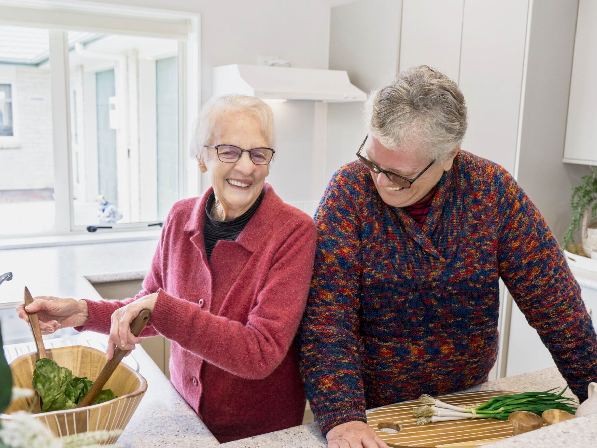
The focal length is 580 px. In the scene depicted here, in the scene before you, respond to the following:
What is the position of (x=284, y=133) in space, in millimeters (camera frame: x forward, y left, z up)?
(3217, 77, 503)

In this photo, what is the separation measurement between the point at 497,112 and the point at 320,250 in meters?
1.69

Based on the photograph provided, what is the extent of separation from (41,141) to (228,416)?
2.19 m

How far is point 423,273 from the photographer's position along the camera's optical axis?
3.77 feet

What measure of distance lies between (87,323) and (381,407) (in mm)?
590

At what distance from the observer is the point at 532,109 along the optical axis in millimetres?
2460

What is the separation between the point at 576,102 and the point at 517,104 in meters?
0.33

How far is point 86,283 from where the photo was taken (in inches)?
83.7

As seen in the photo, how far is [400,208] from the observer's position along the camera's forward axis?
1179mm

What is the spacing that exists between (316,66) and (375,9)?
0.48m

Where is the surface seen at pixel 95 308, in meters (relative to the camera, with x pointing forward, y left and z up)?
(1.11, 0.39, -0.16)

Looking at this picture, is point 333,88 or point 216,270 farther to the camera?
point 333,88

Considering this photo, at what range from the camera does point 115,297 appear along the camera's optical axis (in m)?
2.39

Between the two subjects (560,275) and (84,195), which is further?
(84,195)

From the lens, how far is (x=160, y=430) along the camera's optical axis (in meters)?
1.04

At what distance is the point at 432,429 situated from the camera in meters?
1.02

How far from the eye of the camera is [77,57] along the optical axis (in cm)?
290

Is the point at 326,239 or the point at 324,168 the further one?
the point at 324,168

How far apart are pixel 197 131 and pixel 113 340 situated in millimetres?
481

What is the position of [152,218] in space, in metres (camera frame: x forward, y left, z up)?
(3.20, 0.81, 0.03)

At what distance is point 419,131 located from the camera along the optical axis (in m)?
1.06

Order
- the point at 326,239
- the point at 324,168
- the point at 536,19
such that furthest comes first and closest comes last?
1. the point at 324,168
2. the point at 536,19
3. the point at 326,239

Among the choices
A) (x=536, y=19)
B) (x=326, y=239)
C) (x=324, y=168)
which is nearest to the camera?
(x=326, y=239)
